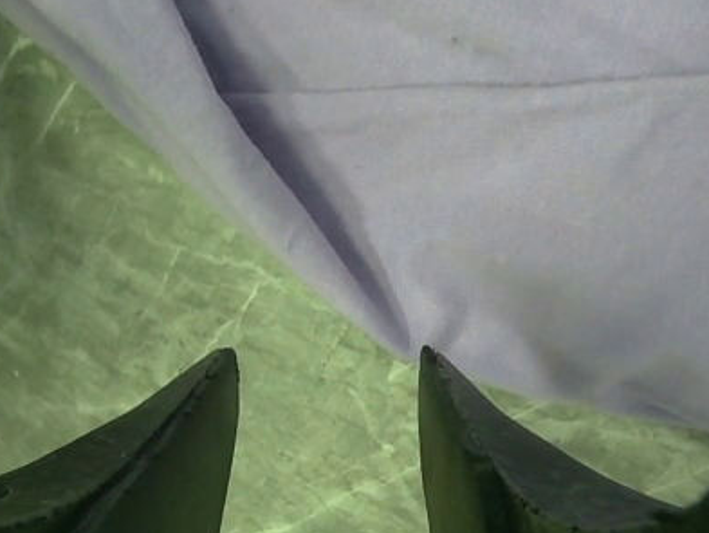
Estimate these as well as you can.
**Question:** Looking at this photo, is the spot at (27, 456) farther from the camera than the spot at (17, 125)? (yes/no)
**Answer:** yes

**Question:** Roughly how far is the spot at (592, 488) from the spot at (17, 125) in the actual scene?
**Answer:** about 26.4 cm

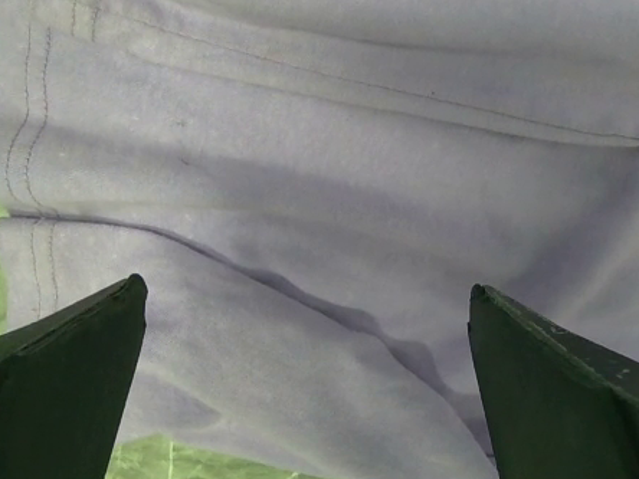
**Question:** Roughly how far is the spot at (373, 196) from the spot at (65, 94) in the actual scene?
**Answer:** about 11.0 cm

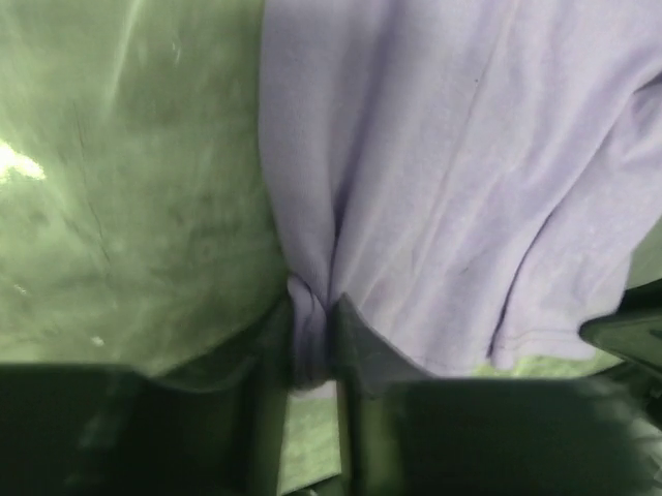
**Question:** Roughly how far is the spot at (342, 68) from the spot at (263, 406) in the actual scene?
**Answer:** about 9.7 cm

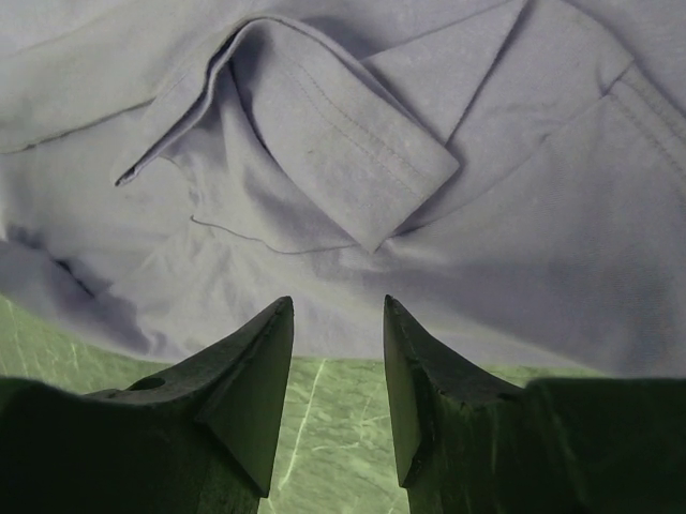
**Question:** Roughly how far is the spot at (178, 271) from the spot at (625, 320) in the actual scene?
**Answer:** about 25.3 cm

